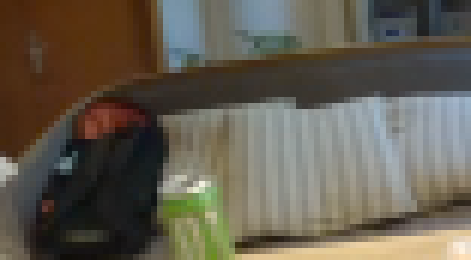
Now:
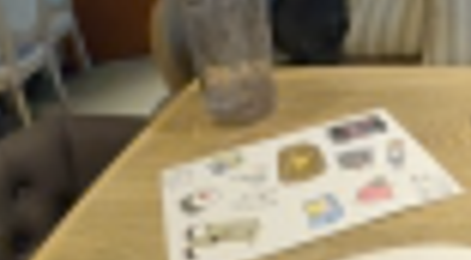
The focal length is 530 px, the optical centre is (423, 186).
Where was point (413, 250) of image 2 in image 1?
out of view
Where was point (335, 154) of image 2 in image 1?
out of view
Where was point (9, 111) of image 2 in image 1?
out of view
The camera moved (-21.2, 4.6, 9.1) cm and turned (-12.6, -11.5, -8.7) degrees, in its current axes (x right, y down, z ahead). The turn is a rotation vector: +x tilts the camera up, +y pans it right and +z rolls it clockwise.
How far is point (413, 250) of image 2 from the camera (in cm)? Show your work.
In image 1: out of view, so can't triangulate
Estimated depth ≈ 33.1 cm
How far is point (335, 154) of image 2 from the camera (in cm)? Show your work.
In image 1: out of view, so can't triangulate
Estimated depth ≈ 43.5 cm
